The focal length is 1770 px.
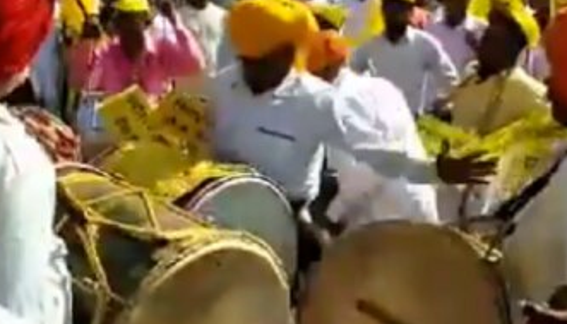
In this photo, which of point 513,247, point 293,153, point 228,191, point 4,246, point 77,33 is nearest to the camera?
point 4,246

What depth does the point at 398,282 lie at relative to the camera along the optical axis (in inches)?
191

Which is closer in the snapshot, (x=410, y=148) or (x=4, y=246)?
(x=4, y=246)

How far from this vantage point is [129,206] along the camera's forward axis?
13.8ft

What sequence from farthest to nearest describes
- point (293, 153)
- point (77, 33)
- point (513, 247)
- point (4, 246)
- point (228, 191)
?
point (77, 33)
point (293, 153)
point (228, 191)
point (513, 247)
point (4, 246)

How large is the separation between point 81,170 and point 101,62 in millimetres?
6143

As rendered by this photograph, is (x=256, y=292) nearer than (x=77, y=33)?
Yes

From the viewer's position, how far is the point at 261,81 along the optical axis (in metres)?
7.00

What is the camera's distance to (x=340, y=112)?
7065 millimetres

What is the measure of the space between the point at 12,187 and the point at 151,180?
8.10ft

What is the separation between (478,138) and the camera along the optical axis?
6.89 metres

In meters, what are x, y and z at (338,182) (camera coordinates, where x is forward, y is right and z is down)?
(7.14, 0.22, 0.08)

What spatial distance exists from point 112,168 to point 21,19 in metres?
2.39

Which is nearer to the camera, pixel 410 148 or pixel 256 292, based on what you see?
pixel 256 292

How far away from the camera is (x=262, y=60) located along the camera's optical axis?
7010 mm

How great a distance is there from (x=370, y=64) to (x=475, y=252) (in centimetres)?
592

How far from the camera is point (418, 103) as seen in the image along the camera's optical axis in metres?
10.3

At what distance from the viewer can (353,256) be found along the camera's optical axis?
16.3ft

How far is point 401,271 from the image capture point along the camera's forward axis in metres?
4.86

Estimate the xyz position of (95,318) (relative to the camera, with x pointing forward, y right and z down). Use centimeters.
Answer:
(401, -43, 35)

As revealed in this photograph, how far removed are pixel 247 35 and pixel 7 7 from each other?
379 centimetres

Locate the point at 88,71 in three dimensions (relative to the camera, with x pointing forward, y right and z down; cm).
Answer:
(1043, -115, -53)

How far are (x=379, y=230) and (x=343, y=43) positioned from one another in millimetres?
3450
